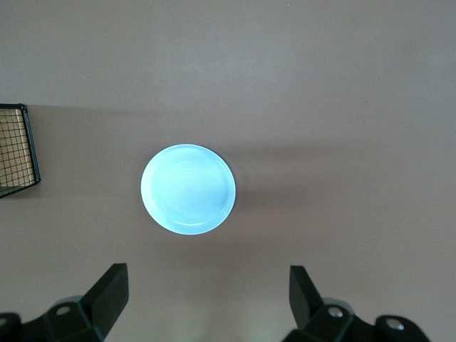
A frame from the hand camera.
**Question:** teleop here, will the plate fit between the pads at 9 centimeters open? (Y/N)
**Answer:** N

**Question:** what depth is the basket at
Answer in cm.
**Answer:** 51.9

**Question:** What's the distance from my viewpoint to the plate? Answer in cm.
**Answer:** 55.3

